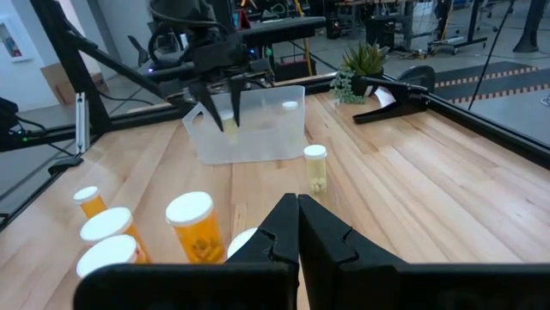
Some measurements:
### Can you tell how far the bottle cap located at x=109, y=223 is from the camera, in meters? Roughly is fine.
0.26

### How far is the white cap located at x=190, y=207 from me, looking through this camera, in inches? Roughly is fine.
10

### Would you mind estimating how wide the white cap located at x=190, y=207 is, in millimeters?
44

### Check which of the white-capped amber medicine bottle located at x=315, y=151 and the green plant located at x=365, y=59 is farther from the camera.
green plant

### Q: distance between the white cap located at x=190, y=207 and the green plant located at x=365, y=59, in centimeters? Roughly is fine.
51

